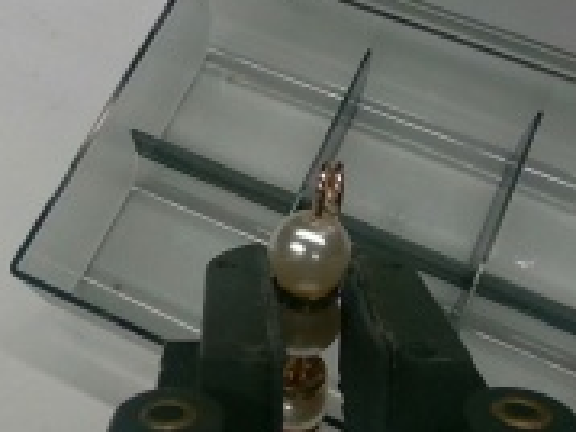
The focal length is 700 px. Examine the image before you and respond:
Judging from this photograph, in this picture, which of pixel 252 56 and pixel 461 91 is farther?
pixel 252 56

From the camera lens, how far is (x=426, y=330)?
0.274 ft

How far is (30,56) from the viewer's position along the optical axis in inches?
10.61

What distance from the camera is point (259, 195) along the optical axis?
0.24 metres

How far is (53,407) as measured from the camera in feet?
0.72

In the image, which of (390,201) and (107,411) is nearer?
(107,411)

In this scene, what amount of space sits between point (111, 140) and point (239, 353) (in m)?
0.15

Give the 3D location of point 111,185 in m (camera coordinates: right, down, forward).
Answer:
(-0.059, -0.010, 0.229)

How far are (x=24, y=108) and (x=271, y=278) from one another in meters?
0.19

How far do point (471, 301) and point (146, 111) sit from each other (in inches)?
4.83

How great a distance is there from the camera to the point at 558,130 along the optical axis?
9.32 inches

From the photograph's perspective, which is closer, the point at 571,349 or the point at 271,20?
the point at 571,349

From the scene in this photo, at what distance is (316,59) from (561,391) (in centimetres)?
13.9

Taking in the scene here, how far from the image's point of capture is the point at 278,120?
25.7 cm

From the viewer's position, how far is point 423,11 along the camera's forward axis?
0.22 meters

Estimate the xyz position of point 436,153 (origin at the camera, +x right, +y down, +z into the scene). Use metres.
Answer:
(0.051, -0.022, 0.251)

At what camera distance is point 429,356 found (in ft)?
0.26

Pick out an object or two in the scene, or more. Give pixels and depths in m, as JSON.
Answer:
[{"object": "pearl earring", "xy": [310, 256], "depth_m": 0.101}]
